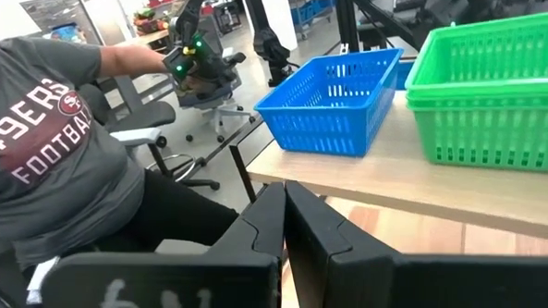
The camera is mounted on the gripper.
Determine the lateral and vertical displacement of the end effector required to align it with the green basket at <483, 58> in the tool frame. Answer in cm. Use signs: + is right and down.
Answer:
[23.2, -2.7]
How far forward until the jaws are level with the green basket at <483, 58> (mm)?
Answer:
234
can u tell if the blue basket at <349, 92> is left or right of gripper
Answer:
right
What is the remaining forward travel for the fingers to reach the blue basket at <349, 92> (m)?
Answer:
0.302
